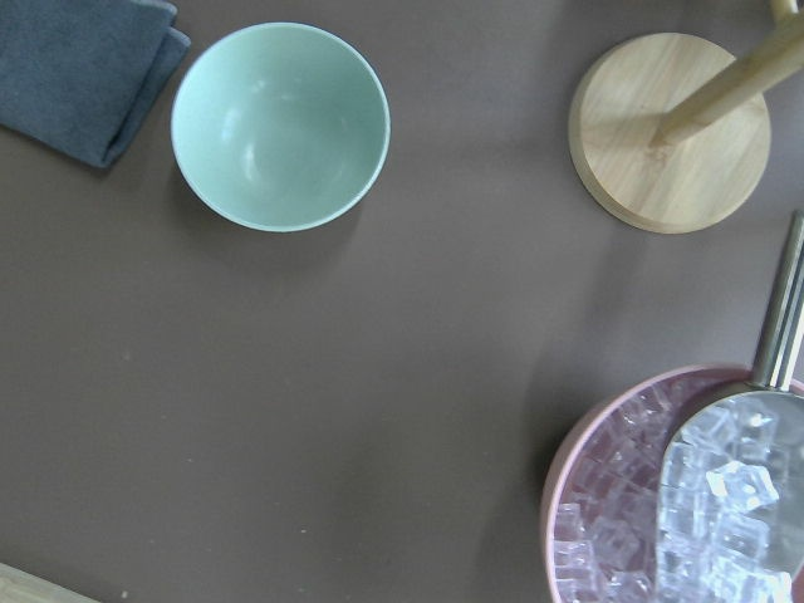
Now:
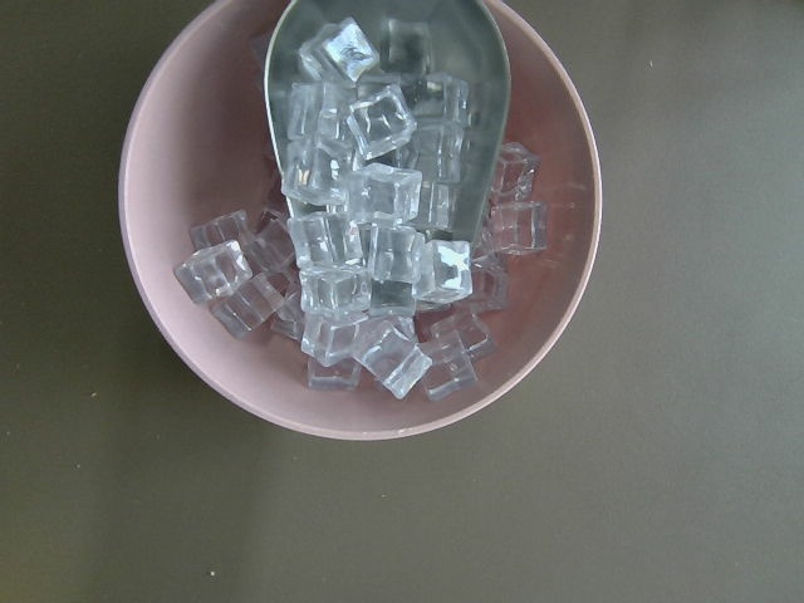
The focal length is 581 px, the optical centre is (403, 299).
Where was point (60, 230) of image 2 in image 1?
[401, 487]
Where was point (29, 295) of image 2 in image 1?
[368, 540]
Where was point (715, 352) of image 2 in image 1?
out of view
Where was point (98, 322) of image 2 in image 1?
[422, 568]
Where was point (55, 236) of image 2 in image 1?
[396, 492]
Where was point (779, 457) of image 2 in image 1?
out of view
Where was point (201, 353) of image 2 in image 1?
out of view
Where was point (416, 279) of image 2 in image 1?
out of view
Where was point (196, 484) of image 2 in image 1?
out of view
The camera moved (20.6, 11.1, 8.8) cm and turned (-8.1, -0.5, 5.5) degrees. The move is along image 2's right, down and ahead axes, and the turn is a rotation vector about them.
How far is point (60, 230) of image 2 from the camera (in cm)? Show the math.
Same point in image 1: (401, 487)
Lens distortion: small
Without the rotation = (401, 487) rotated by (8.1, 0.5, -5.5) degrees = (420, 399)
Parallax in x = 420 − 60 = 360 px
Pixels from centre = 420 − 403 = 17 px
Depth = (focal length × move right − pixels from centre × move ahead) ÷ parallax = (581 × 20.6 − 17 × 8.8) ÷ 360 = (11968.6 − 149.6) ÷ 360 = 11819 ÷ 360 = 32.8 cm
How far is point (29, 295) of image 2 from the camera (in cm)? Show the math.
Same point in image 1: (368, 540)
Lens distortion: small
Without the rotation = (368, 540) rotated by (8.1, 0.5, -5.5) degrees = (393, 450)
Parallax in x = 393 − 29 = 364 px
Pixels from centre = 393 − 403 = -10 px
Depth = (focal length × move right − pixels from centre × move ahead) ÷ parallax = (581 × 20.6 − (-10) × 8.8) ÷ 364 = (11968.6 − (-88)) ÷ 364 = 12056.6 ÷ 364 = 33.1 cm
